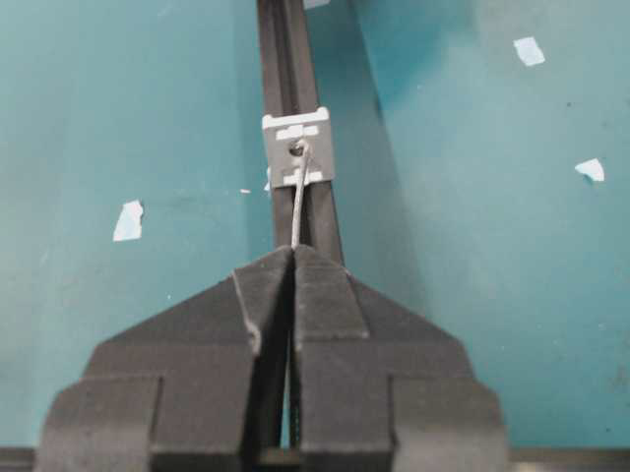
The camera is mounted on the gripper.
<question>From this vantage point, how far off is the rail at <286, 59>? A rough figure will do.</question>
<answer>25 centimeters</answer>
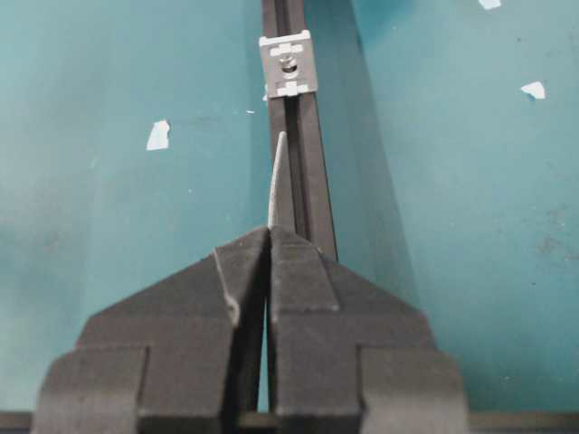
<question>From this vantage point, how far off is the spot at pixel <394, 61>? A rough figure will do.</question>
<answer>30 centimeters</answer>
